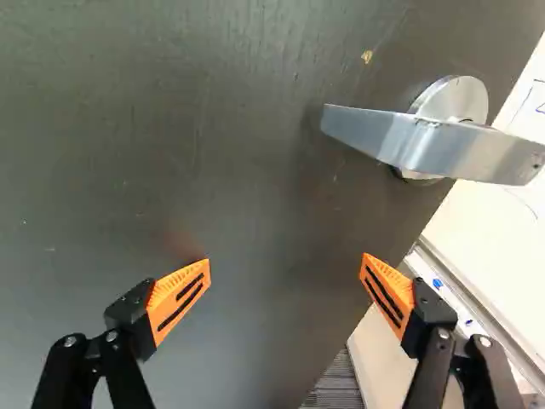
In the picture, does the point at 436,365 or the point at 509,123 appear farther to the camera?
the point at 509,123

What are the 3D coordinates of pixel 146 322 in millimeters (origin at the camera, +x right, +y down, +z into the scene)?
(-72, 59, 110)

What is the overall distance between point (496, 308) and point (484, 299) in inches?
1.03

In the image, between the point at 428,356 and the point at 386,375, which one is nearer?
the point at 428,356

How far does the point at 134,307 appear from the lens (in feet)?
0.359

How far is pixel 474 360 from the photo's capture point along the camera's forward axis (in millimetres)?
94

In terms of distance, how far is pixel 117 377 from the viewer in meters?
0.082

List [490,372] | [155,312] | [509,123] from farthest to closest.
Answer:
1. [509,123]
2. [155,312]
3. [490,372]

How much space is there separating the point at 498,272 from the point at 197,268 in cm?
60.3

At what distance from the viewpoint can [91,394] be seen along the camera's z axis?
0.089 meters

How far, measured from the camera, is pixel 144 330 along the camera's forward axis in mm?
109

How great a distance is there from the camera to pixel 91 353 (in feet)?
0.310

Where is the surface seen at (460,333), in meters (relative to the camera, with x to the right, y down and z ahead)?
(0.398, 0.264, 0.438)

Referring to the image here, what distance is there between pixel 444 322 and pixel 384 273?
46mm

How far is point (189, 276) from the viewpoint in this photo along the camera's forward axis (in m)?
0.149

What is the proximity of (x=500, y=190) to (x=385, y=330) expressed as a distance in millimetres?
620

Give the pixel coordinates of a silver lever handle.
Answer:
(409, 141)

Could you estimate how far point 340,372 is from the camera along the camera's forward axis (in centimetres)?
90.7
